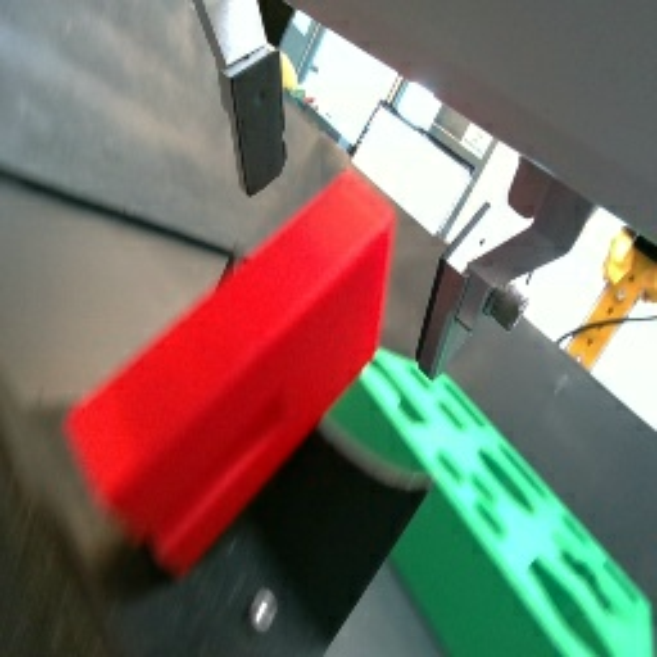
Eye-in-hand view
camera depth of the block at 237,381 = 0.107 m
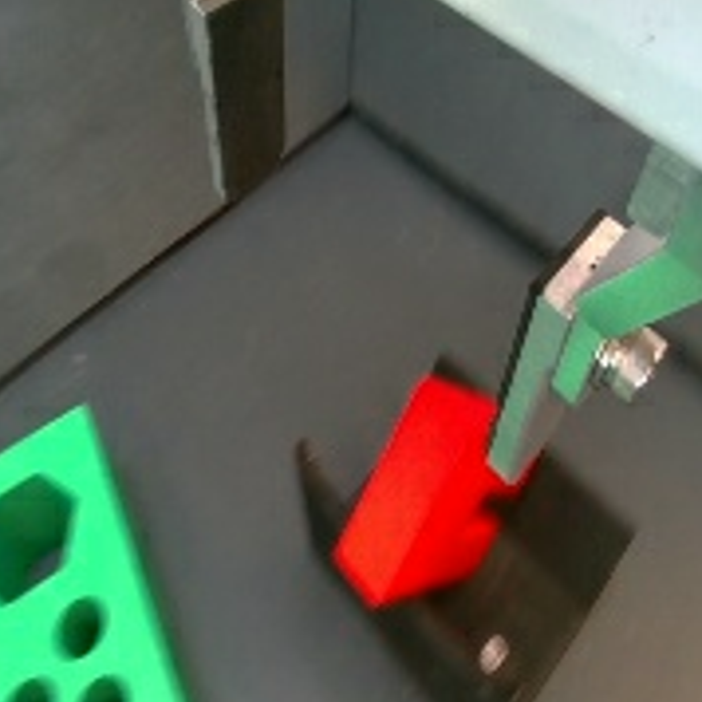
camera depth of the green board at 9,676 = 0.250 m
